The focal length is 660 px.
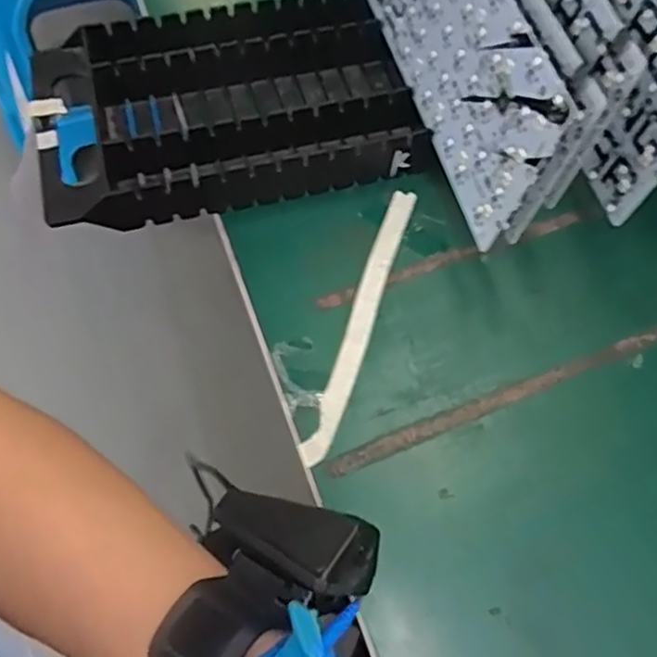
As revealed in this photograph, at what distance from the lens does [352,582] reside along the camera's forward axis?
0.252 metres

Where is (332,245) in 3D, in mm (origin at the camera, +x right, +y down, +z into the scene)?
(2, -47, 374)

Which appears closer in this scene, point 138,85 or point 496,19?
point 496,19

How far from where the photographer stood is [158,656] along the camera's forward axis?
0.781 ft

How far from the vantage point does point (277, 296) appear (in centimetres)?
35.7

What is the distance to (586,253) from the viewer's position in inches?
14.45

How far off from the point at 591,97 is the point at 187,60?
0.810 ft

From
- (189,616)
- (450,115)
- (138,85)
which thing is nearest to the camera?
(189,616)

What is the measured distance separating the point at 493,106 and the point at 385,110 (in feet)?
0.301

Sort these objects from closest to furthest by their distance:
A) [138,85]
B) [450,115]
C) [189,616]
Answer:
1. [189,616]
2. [450,115]
3. [138,85]

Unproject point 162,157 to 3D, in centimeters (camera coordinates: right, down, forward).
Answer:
(-9.4, -9.7, 38.5)

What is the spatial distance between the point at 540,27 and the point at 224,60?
19.9cm

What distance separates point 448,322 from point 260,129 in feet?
0.505

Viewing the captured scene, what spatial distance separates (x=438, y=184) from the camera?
1.286ft

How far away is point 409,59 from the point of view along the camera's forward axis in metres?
0.391

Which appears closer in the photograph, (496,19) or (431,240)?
(496,19)

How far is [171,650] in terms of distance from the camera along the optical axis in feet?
0.776

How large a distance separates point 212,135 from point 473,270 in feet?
0.543

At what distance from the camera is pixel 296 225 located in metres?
0.381

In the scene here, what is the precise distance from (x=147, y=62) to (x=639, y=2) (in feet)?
0.888

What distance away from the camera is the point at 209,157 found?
0.390 metres

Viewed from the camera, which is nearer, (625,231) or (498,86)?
(498,86)

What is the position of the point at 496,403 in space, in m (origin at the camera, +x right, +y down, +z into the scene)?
(0.084, 0.037, 0.328)
